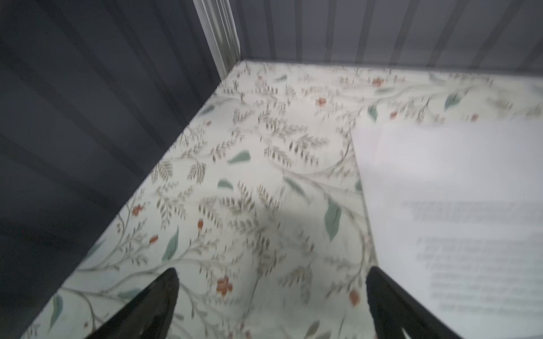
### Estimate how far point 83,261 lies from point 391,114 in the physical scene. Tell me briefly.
That's roughly 378mm.

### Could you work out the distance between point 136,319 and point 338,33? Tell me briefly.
They're about 416mm apart.

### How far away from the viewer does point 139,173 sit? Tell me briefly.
It's about 289mm away.

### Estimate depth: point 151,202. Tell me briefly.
221mm.

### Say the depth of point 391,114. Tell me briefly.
Point 391,114 sits about 240mm away.

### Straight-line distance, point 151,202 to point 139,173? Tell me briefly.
Around 97mm.

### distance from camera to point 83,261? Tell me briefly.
Roughly 193mm from the viewpoint.

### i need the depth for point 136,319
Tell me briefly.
The depth is 66mm.

